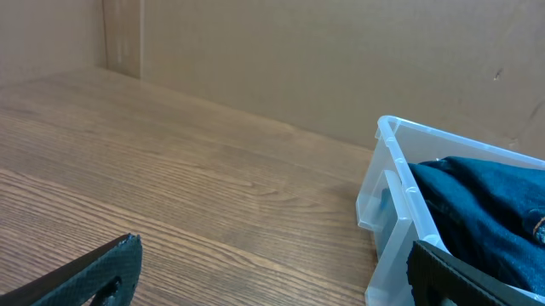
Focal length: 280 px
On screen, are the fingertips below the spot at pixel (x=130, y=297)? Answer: nope
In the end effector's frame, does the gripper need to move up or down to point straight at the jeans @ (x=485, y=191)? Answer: down
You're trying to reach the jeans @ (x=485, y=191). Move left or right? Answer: right
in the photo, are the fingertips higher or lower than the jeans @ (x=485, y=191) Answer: lower
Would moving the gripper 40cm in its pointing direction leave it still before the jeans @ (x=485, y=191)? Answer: nope
